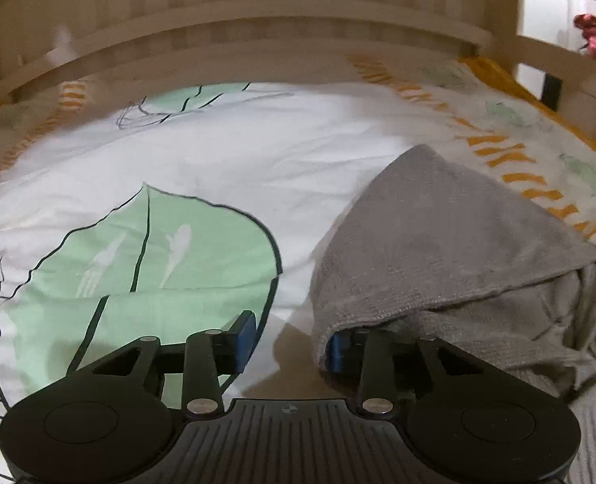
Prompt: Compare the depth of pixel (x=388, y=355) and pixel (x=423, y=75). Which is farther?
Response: pixel (x=423, y=75)

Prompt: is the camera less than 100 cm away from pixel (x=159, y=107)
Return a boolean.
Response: True

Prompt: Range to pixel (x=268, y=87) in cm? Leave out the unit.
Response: 46.8

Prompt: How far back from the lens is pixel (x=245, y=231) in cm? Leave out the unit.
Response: 21.4

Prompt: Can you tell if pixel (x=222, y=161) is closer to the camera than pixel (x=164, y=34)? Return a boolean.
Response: True

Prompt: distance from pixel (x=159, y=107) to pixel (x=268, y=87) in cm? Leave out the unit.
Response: 19.8

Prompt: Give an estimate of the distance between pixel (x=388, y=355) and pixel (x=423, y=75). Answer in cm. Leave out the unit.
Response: 80.5

